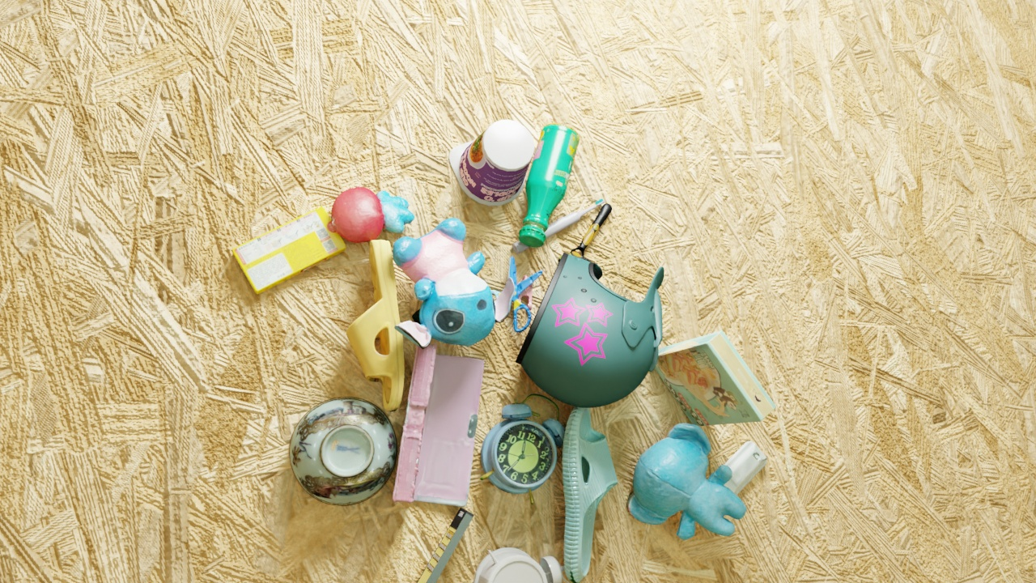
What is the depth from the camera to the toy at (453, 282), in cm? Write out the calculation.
Edge pixels: (453, 217), (453, 344)
Actual size across the view ≈ 19.0 cm
Size in pixels = 344 - 217 = 127 px
Focal length ≈ 740 px
Depth = focal length * actual size / size in pixels = 740 * 19.0 / 127 = 110.7 cm
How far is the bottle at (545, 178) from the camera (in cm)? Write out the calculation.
Edge pixels: (562, 125), (529, 246)
Actual size across the view ≈ 20.8 cm
Size in pixels = sqrt((562 - 529)^2 + (246 - 125)^2) = 125 px
Depth = focal length * actual size / size in pixels = 740 * 20.8 / 125 = 123.1 cm
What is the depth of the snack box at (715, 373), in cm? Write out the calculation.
Edge pixels: (681, 341), (740, 422)
Actual size across the view ≈ 15.9 cm
Size in pixels = sqrt((740 - 681)^2 + (422 - 341)^2) = 100 px
Depth = focal length * actual size / size in pixels = 740 * 15.9 / 100 = 117.7 cm
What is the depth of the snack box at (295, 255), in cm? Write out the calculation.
Edge pixels: (239, 265), (330, 220)
Actual size across the view ≈ 15.5 cm
Size in pixels = sqrt((330 - 239)^2 + (265 - 220)^2) = 102 px
Depth = focal length * actual size / size in pixels = 740 * 15.5 / 102 = 112.5 cm
